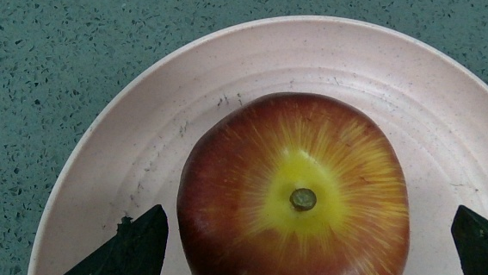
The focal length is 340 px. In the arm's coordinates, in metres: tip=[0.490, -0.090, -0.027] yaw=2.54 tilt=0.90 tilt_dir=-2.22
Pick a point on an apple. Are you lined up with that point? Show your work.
Apple: at (293, 212)
Going straight down, the gripper lands at: (309, 217)
Offset right in the picture ≈ -0.007 m
Offset up in the picture ≈ -0.001 m
Picture right, in the arm's axes = (cos(yaw), sin(yaw)) = (cos(2.54), sin(2.54)) = (-0.824, 0.566)
Picture up, in the arm's axes = (-sin(yaw), cos(yaw)) = (-0.566, -0.824)
Move = offset right × picture right + offset up × picture up = -0.007 × (-0.824, 0.566) + (-0.001) × (-0.566, -0.824) = (0.006, -0.003) m
New position = tip + move = (0.490, -0.090) + (0.006, -0.003) = (0.496, -0.093) m
Length of the move = √(0.006² + (-0.003)²) = 0.007 m
Lined up (within 0.02 m)? 0.007 < 0.02, so yes
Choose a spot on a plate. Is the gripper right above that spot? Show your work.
Plate: at (466, 150)
Going straight down, the gripper lands at: (309, 217)
Offset right in the picture ≈ 0.088 m
Offset up in the picture ≈ 0.046 m
Picture right, in the arm's axes = (cos(yaw), sin(yaw)) = (cos(2.54), sin(2.54)) = (-0.824, 0.566)
Picture up, in the arm's axes = (-sin(yaw), cos(yaw)) = (-0.566, -0.824)
Move = offset right × picture right + offset up × picture up = 0.088 × (-0.824, 0.566) + 0.046 × (-0.566, -0.824) = (-0.099, 0.012) m
New position = tip + move = (0.490, -0.090) + (-0.099, 0.012) = (0.391, -0.078) m
Length of the move = √((-0.099)² + 0.012²) = 0.100 m
Lined up (within 0.02 m)? 0.100 ≥ 0.02, so no
